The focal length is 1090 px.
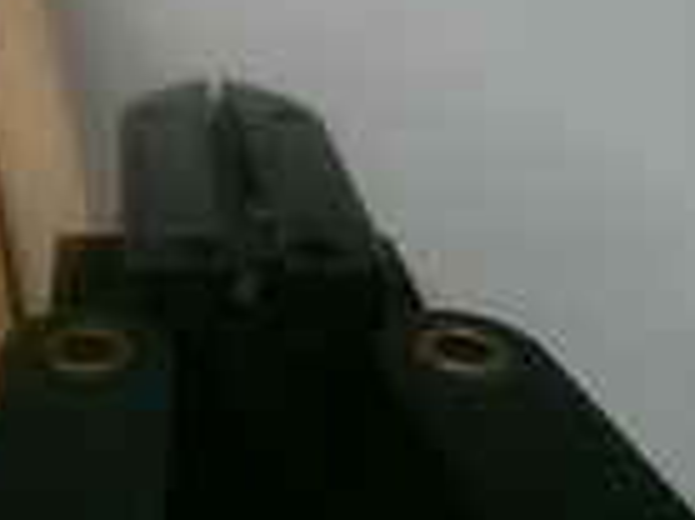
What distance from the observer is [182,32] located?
0.502ft

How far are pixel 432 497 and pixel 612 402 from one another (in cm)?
7.9

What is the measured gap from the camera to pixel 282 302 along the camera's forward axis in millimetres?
76

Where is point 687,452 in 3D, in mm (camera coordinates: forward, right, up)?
(142, 38, -22)

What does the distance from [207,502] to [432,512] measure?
0.060 ft

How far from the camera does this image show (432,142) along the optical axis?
15.3 centimetres

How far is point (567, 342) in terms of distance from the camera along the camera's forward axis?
144mm

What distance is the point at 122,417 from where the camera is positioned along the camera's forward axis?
2.54 inches

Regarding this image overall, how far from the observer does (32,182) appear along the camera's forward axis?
93mm

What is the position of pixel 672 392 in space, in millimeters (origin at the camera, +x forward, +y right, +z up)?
(144, 37, -15)

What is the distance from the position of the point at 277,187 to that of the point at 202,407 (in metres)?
0.018

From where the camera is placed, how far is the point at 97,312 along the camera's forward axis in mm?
73

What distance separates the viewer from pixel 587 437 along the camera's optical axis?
0.228 feet

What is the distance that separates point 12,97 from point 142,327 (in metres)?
0.041

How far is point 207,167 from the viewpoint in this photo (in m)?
0.088

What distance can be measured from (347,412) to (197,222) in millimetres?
17

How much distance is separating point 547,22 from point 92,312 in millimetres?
110

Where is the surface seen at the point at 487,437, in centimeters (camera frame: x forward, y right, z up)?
(6.9, 0.8, -1.0)
